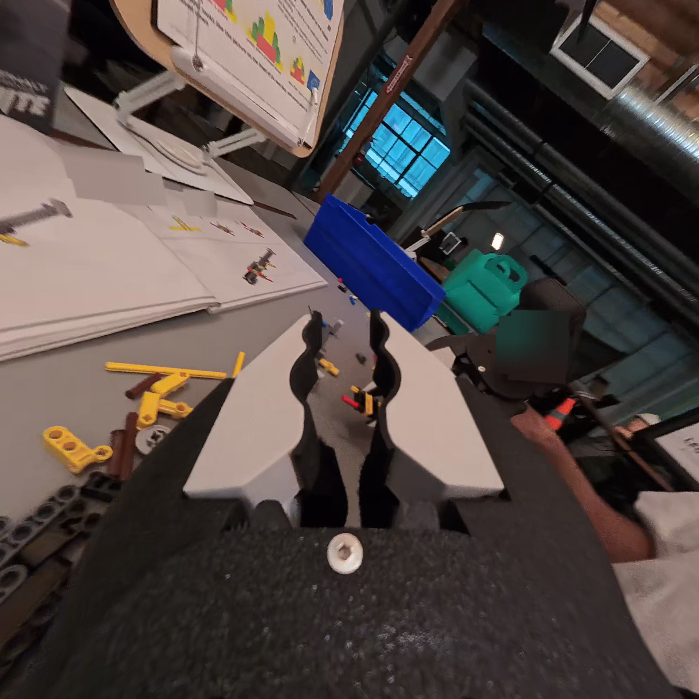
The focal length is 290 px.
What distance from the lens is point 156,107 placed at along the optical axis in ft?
3.854

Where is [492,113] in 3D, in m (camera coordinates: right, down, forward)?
(2.231, -3.683, 4.568)

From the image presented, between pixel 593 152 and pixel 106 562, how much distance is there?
572.5cm

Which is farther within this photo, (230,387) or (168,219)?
(168,219)

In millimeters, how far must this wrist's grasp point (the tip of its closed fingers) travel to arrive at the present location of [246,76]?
419

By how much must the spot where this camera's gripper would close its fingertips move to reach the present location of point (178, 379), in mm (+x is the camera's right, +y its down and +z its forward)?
(-109, 34, 35)

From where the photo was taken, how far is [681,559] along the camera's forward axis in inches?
8.76

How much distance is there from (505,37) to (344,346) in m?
4.217

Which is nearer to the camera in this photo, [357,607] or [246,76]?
[357,607]

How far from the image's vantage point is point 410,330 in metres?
0.538

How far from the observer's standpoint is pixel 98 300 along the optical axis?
0.189 m

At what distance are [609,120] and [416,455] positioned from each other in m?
4.189

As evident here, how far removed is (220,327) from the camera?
0.259 m

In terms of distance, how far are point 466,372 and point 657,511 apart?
0.196 meters

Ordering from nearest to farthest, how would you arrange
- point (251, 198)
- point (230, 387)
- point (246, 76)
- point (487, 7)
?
point (230, 387) < point (246, 76) < point (251, 198) < point (487, 7)

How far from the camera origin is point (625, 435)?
9.548 feet

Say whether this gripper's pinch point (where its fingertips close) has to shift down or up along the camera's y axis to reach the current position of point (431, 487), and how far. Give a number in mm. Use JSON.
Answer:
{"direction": "down", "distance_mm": 45}

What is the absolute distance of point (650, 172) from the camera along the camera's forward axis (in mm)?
3539

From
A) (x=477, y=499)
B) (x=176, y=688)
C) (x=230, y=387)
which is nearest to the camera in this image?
(x=176, y=688)

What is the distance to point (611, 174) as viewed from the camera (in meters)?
3.926

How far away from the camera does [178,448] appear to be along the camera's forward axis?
72mm

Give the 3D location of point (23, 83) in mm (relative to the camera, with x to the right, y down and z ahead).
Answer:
(-277, -226, 249)

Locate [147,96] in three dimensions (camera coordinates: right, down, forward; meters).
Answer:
(-0.256, -0.321, 0.372)

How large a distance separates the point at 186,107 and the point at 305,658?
4.885 meters

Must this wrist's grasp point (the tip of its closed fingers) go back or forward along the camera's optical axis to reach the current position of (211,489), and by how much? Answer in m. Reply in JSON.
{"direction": "back", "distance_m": 0.090}

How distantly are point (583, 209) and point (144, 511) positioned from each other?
6264mm

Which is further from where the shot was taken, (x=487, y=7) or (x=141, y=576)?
(x=487, y=7)
